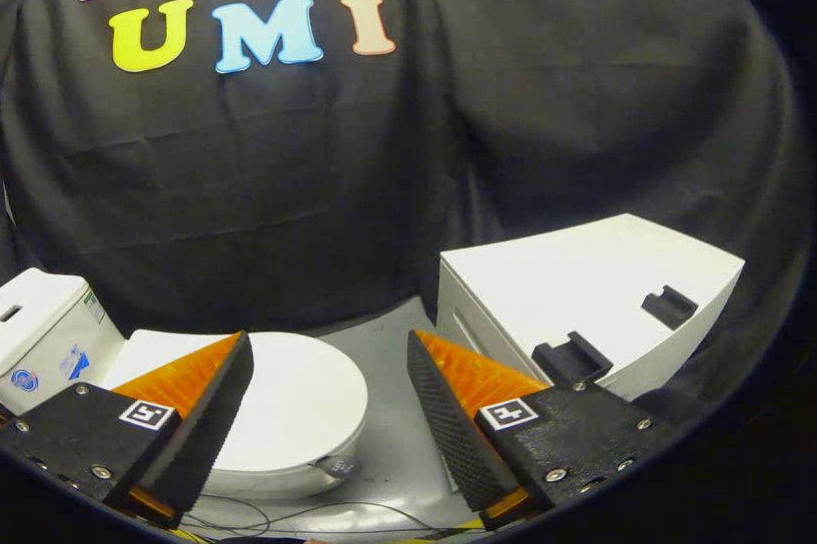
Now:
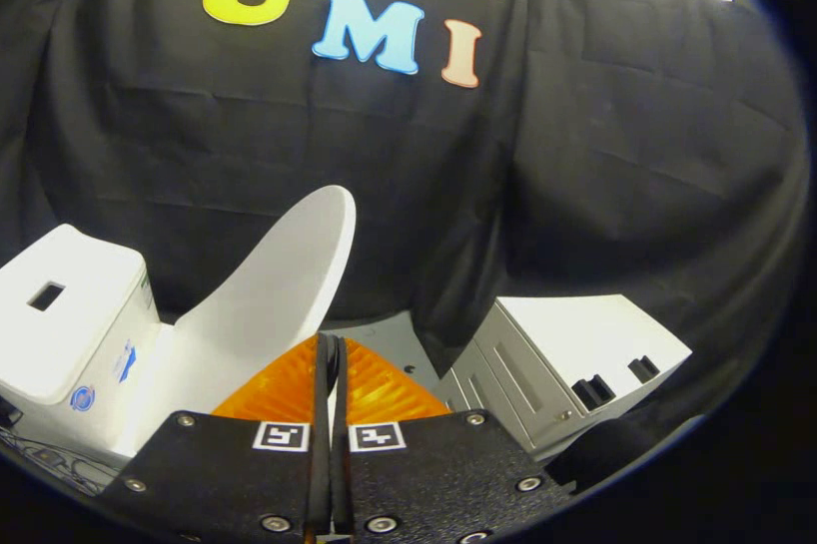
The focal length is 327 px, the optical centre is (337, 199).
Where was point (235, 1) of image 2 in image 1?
[140, 50]
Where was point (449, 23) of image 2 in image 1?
[345, 0]
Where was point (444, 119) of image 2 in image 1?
[372, 90]
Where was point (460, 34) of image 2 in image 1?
[360, 7]
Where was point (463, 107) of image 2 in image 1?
[389, 73]
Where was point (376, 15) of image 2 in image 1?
[265, 18]
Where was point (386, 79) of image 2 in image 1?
[295, 72]
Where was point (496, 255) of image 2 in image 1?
[483, 210]
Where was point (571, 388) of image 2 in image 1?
[531, 358]
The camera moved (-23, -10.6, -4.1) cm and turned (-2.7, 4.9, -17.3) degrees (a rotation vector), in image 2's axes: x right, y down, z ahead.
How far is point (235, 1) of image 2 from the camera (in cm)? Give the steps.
In image 1: (140, 50)
Lens distortion: too large to triangulate
Depth by eye: about 84.1 cm
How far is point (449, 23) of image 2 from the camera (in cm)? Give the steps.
In image 1: (345, 0)
Lens distortion: too large to triangulate
Depth by eye: about 104.1 cm
